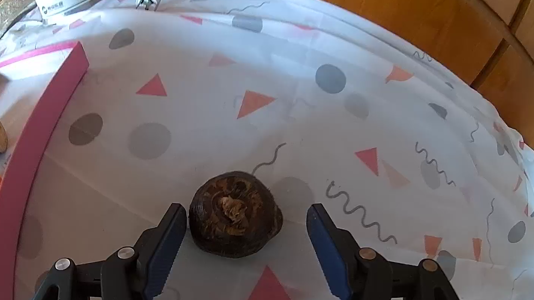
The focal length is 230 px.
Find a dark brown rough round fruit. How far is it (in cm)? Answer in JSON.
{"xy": [235, 215], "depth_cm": 10.5}
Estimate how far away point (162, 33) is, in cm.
20.2
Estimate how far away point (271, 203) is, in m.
0.117
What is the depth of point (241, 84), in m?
0.188
